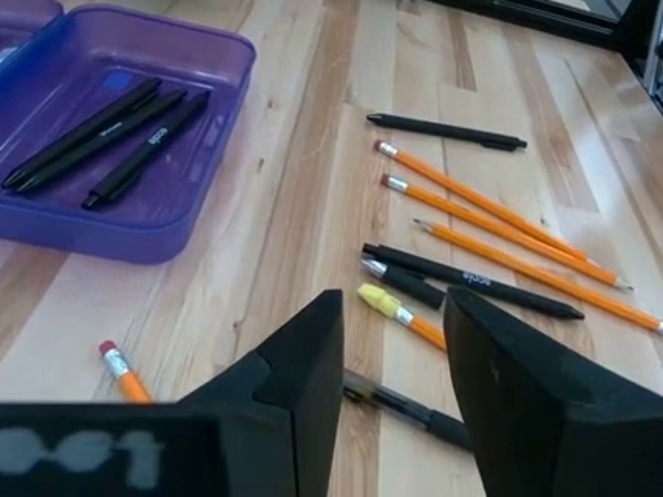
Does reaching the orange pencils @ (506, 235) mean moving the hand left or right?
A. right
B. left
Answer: A
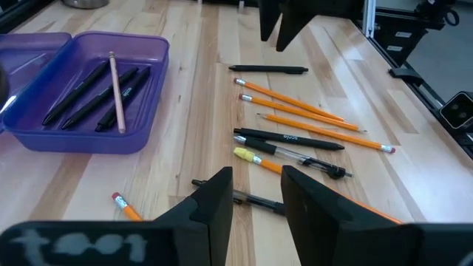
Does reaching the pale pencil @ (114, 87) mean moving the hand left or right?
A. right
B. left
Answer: B
